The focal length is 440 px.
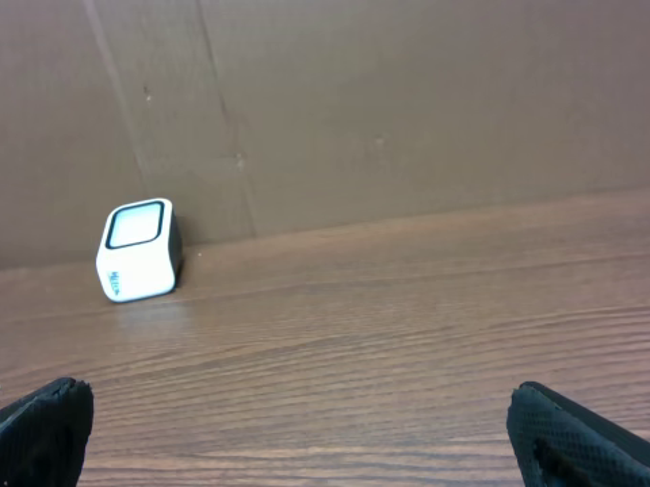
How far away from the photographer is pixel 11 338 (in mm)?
498

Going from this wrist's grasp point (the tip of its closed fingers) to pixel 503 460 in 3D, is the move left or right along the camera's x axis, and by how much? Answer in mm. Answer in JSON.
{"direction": "right", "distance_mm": 115}

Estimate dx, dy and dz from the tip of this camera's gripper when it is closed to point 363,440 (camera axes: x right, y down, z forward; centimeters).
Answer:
(3.1, 10.1, 20.9)

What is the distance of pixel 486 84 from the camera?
552 millimetres

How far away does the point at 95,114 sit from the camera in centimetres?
58.8

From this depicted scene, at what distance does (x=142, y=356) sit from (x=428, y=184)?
0.419 metres

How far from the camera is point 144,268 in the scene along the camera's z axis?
1.702 ft

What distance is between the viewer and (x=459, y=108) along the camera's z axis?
567 millimetres

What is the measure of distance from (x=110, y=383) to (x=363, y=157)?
0.406 metres

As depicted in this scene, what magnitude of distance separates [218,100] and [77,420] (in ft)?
1.782

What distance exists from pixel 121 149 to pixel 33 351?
292 millimetres

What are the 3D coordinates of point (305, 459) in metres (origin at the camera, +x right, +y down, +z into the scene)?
(-0.014, 0.147, 0.297)

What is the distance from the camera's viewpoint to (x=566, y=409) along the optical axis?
7.8 centimetres

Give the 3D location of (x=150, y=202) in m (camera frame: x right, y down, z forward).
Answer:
(-0.237, -0.056, 0.585)

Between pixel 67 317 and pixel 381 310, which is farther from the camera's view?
pixel 67 317

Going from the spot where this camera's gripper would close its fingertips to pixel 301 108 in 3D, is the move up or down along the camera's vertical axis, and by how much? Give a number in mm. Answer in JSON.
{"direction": "up", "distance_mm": 211}

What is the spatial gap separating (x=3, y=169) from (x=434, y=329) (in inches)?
25.77

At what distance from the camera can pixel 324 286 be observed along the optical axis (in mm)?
496

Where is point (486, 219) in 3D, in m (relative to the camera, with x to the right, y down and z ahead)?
(0.209, -0.031, 0.581)

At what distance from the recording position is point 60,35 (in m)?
0.544

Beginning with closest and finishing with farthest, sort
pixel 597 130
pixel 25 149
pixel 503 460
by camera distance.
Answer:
pixel 503 460, pixel 597 130, pixel 25 149

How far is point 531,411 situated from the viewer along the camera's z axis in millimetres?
88

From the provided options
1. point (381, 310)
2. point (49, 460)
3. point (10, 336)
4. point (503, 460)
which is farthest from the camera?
point (10, 336)

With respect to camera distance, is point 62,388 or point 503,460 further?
point 503,460

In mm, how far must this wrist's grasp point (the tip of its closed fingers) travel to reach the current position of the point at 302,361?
301

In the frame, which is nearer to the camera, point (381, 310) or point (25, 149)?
point (381, 310)

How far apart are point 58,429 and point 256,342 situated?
0.346m
